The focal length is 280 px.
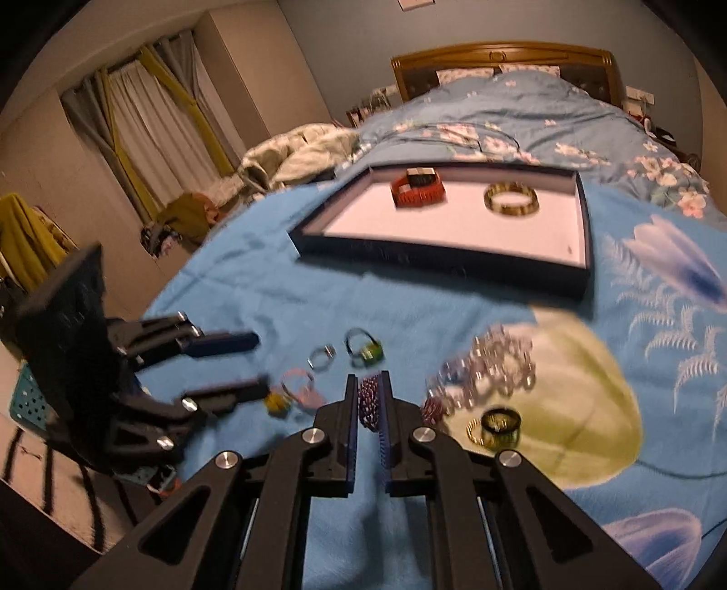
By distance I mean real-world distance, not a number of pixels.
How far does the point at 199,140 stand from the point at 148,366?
277.7 cm

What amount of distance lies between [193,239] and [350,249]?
1999 mm

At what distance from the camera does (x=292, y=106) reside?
209.9cm

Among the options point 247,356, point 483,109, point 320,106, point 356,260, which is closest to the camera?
point 247,356

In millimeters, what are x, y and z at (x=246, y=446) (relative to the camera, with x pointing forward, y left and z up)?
(171, 86, -95)

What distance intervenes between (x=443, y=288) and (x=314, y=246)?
0.150 meters

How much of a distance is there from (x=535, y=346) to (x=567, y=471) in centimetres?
8.2

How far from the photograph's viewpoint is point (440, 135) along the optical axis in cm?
64.0

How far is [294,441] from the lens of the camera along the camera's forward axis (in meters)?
0.076

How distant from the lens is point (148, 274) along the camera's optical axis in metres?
1.605

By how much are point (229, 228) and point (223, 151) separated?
2.288 m

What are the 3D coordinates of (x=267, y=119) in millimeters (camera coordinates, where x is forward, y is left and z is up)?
(1962, 886, 1775)

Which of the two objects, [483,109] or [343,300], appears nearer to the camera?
[343,300]

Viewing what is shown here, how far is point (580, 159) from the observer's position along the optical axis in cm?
49.2

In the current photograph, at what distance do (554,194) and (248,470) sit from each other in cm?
36.2

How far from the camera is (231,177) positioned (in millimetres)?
2027

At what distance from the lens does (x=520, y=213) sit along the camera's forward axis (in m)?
0.237

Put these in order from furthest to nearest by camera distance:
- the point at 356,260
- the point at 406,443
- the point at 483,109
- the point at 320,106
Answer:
the point at 320,106 → the point at 483,109 → the point at 356,260 → the point at 406,443

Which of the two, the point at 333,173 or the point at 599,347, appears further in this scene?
the point at 333,173

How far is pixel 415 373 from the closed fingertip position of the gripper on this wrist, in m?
0.053

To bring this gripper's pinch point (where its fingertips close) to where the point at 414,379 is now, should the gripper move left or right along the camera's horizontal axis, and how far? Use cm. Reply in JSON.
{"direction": "right", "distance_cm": 3.0}

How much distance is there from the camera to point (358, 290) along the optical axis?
24.4 centimetres

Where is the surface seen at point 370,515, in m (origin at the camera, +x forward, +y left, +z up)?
(0.120, -0.003, -0.107)

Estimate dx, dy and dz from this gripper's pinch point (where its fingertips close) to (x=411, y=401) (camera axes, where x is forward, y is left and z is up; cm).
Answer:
(3.1, -2.7, -1.6)

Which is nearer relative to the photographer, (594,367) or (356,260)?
(594,367)

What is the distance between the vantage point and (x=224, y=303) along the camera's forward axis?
307mm

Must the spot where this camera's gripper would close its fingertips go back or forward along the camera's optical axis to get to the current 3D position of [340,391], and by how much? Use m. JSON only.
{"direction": "forward", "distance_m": 0.053}
